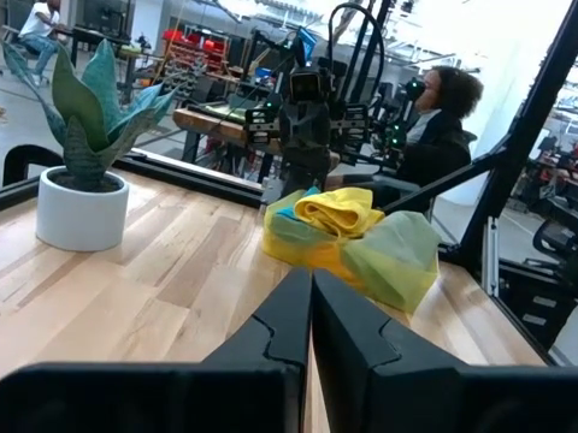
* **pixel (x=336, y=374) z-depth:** 0.076 m.
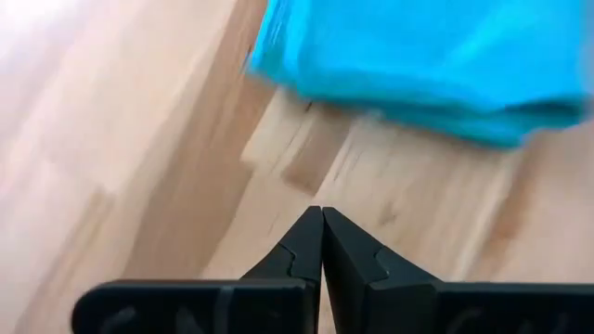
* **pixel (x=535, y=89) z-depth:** 0.156 m.
